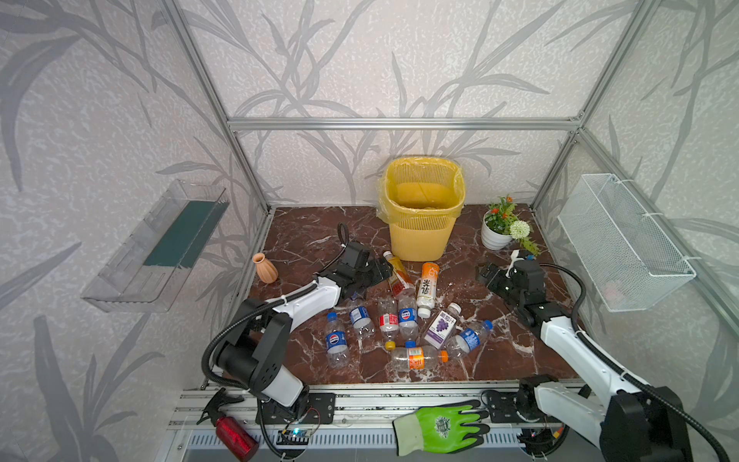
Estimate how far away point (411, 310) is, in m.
0.87
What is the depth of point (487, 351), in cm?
85.2
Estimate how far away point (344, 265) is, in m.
0.71
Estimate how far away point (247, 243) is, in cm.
114.0
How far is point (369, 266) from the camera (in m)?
0.82
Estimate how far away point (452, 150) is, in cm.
107.6
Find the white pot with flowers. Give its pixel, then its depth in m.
(500, 226), 1.055 m
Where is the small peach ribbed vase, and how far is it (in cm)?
(266, 271), 93.7 cm
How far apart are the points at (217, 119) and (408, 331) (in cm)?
90.5
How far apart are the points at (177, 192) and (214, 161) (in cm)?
18.9
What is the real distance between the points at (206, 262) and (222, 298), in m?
0.15
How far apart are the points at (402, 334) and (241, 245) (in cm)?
70.1
